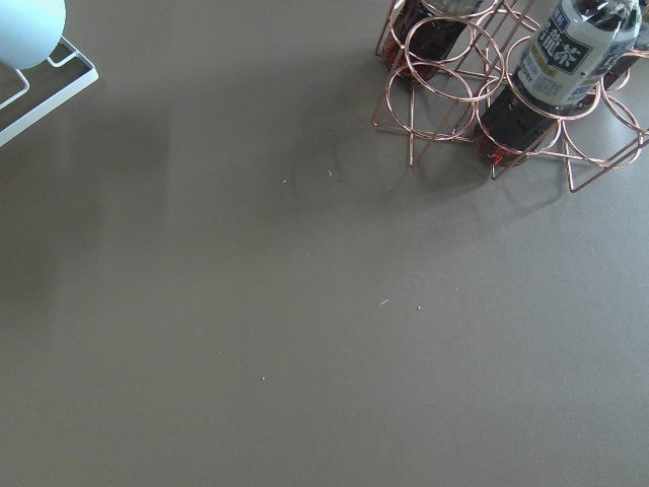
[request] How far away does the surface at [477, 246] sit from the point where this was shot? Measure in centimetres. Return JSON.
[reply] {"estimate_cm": 46.6}
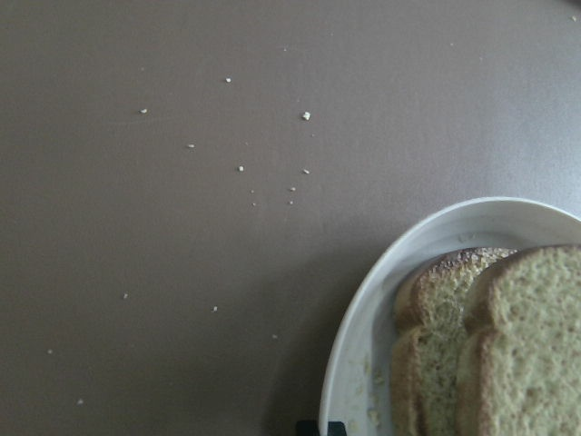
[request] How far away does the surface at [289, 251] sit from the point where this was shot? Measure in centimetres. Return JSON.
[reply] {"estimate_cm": 18.5}
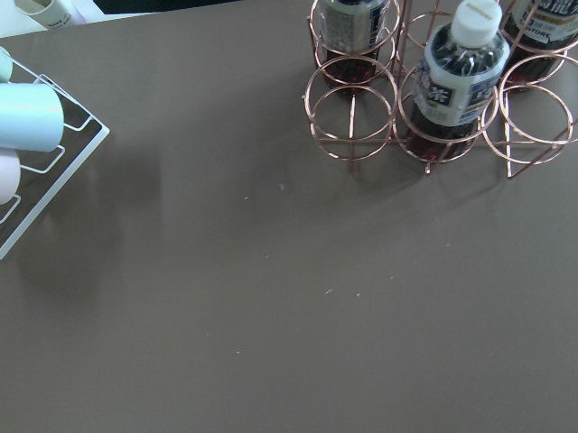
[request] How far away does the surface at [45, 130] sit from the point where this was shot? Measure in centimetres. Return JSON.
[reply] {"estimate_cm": 44.7}
